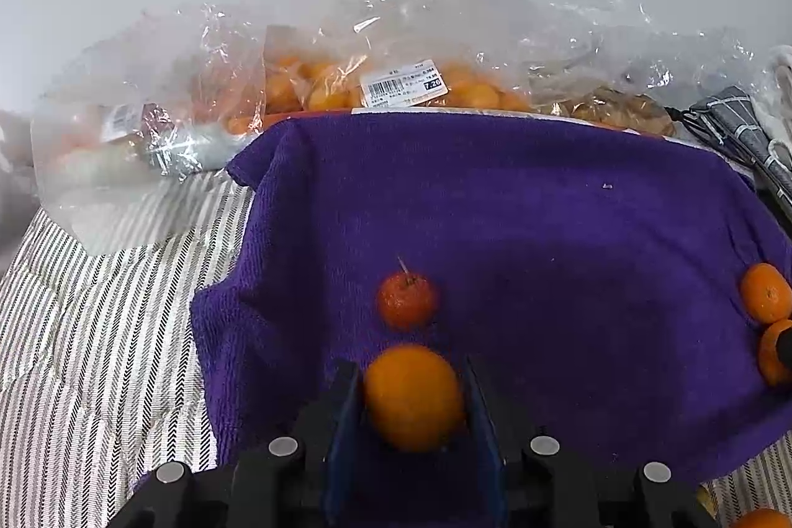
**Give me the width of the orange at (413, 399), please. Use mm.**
27

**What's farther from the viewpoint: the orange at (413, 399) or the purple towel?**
purple towel

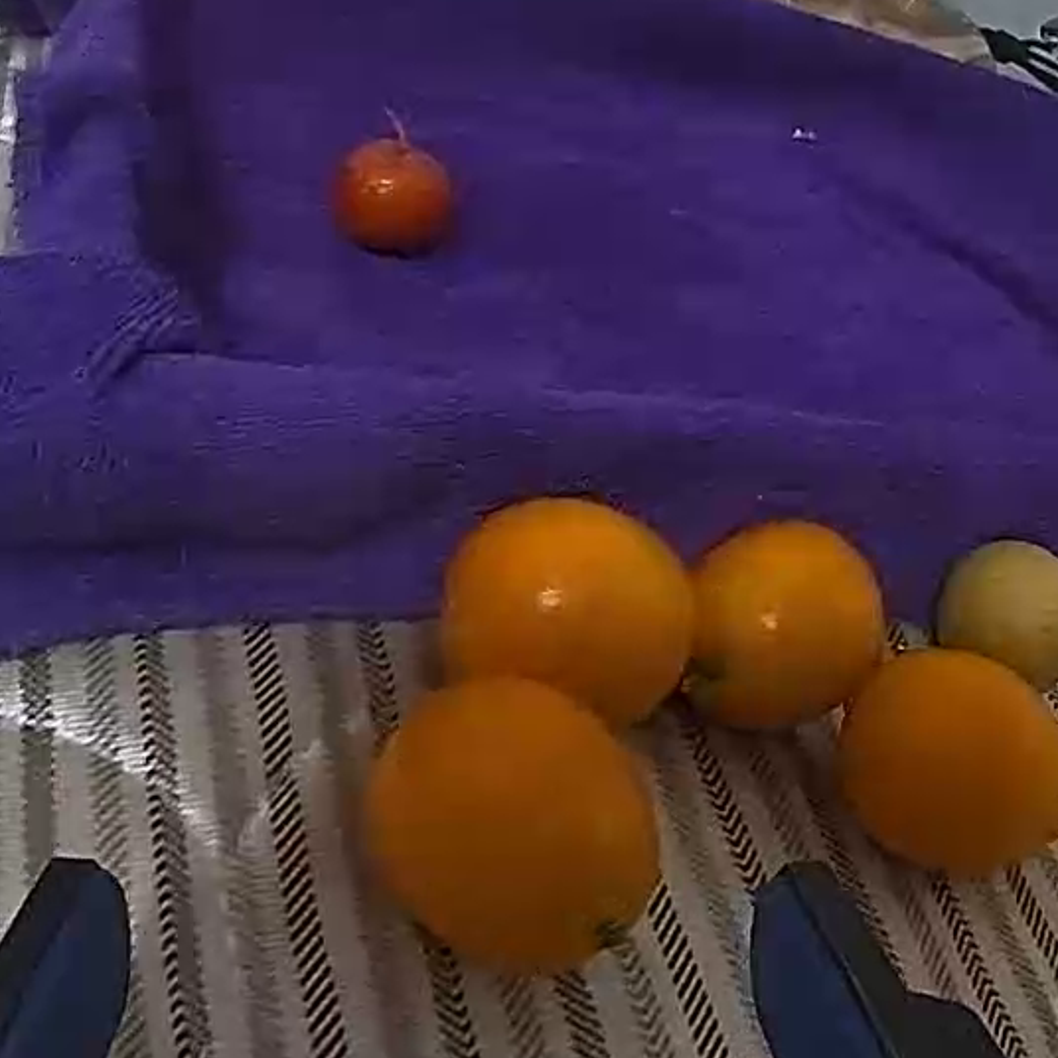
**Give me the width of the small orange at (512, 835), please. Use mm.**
35

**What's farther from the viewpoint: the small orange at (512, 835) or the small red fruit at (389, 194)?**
small red fruit

